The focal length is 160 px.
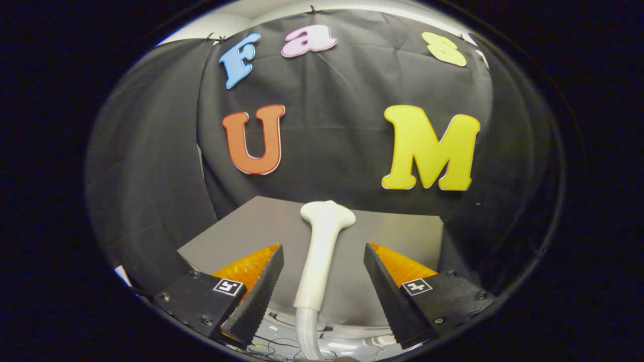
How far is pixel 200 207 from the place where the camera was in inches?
23.03

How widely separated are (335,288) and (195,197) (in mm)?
735

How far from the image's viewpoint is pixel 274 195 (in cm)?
62.7

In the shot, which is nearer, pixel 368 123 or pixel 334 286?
pixel 334 286

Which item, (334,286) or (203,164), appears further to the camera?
(203,164)

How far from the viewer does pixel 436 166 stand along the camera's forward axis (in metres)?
0.431

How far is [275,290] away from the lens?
0.501ft

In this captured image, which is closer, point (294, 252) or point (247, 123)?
point (294, 252)

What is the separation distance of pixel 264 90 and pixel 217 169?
0.442 meters

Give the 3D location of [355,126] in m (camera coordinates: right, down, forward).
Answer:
(0.091, -0.203, 0.477)

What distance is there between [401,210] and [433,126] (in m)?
0.351

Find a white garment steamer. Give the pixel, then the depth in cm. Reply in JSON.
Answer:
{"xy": [322, 251], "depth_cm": 20.6}

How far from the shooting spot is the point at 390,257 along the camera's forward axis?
11.4 cm

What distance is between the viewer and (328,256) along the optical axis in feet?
0.666

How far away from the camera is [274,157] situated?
1.837 ft

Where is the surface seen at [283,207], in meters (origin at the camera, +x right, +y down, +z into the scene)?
(-0.107, 0.068, 0.386)

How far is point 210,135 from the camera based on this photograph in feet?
1.827

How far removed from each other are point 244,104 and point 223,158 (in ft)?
0.928
